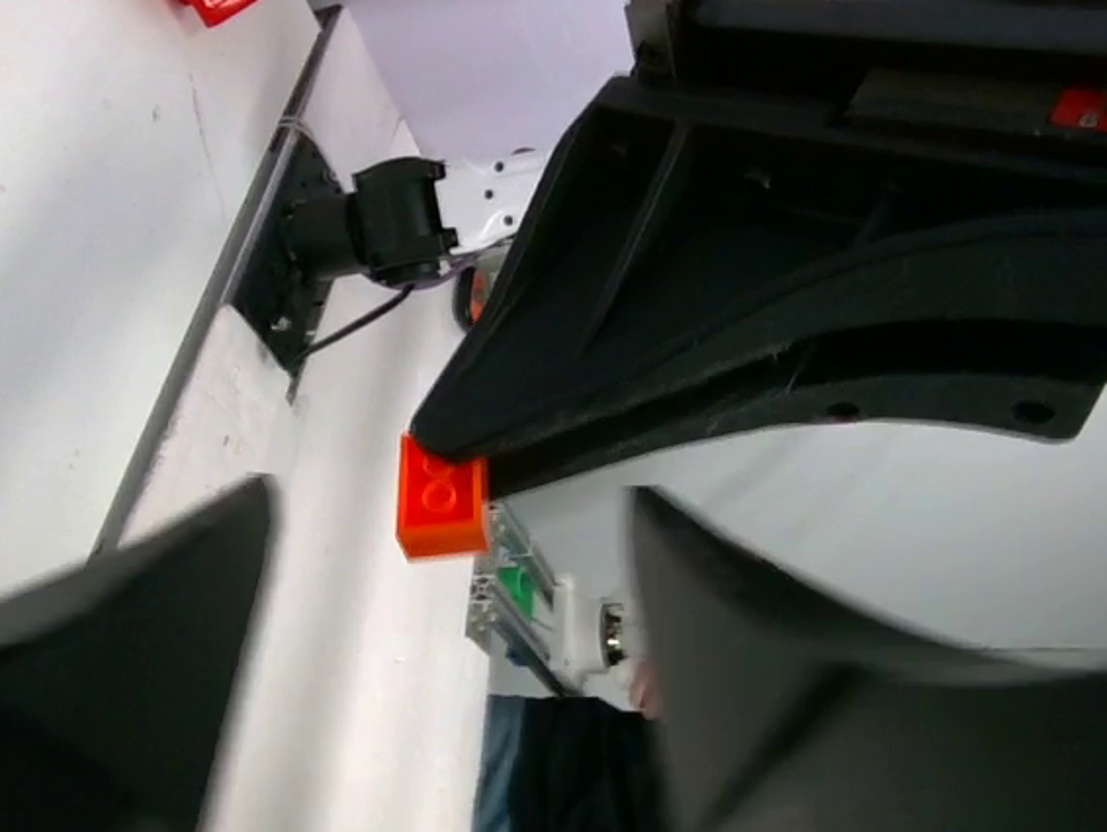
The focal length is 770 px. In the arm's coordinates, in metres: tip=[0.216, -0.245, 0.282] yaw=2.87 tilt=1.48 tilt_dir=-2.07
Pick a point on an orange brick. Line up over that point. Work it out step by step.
Orange brick: at (441, 498)
Spot straight below the gripper: (448, 495)
Gap right in the picture ≈ -0.005 m
Gap up in the picture ≈ -0.002 m
Picture right, in the arm's axes = (cos(yaw), sin(yaw)) = (cos(2.87), sin(2.87)) = (-0.963, 0.268)
Picture up, in the arm's axes = (-sin(yaw), cos(yaw)) = (-0.268, -0.963)
Move = gap right × picture right + gap up × picture up = -0.005 × (-0.963, 0.268) + (-0.002) × (-0.268, -0.963) = (0.005, 0.001) m
New position = tip + move = (0.216, -0.245) + (0.005, 0.001) = (0.221, -0.244) m
Length of the move = √(0.005² + 0.001²) = 0.005 m
Already lined up (within 0.02 m)? 0.005 < 0.02, so yes
